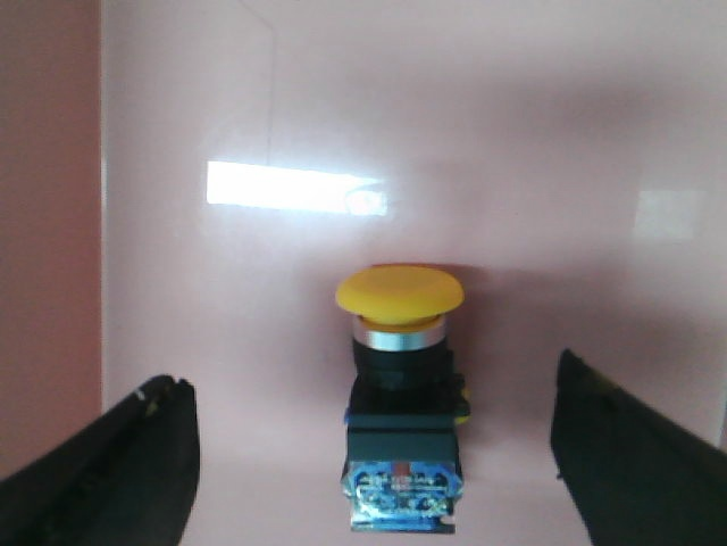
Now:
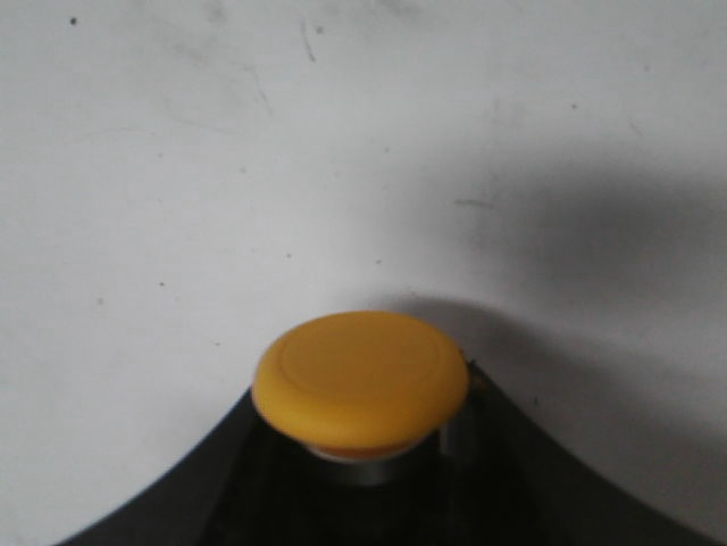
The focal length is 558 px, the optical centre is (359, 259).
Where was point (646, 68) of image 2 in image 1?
out of view
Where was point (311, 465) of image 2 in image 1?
moved
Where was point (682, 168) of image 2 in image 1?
out of view
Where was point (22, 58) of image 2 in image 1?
out of view
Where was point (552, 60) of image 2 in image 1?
out of view
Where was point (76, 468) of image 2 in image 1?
out of view
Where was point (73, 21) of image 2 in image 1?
out of view
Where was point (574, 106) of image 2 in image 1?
out of view
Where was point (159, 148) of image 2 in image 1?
out of view
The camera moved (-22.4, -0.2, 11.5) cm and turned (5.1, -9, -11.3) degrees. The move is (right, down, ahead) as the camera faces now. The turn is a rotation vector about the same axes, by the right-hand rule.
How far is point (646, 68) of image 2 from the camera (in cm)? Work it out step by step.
Same point in image 1: out of view, so can't triangulate
Estimated depth ~ 13.1 cm
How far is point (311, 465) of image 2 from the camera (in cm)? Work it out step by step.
Same point in image 1: it moved, so can't triangulate
Estimated depth ~ 9.7 cm
